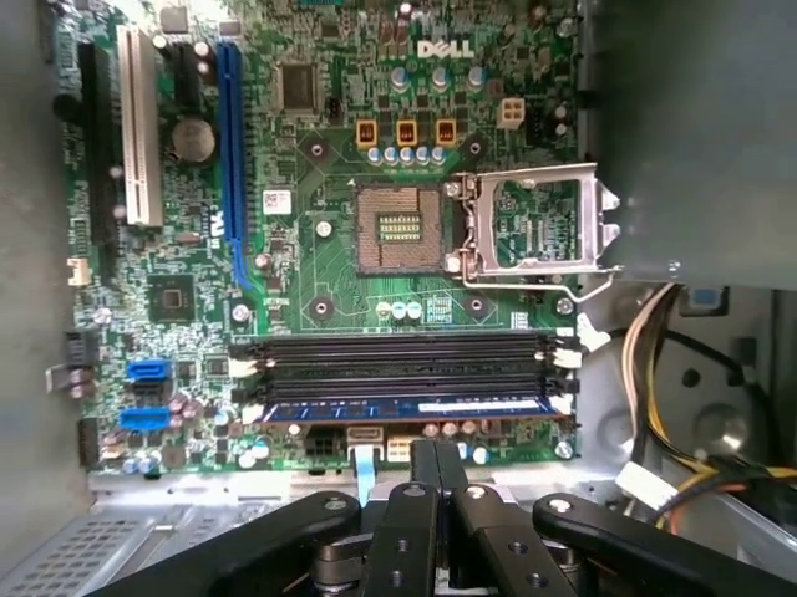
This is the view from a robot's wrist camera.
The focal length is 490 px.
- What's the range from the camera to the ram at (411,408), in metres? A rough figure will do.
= 0.22
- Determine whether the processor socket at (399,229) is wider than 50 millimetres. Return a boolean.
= False
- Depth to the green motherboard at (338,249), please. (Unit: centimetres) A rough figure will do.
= 24
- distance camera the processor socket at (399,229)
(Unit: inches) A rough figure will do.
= 9
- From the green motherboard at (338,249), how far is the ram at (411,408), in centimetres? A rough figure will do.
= 8
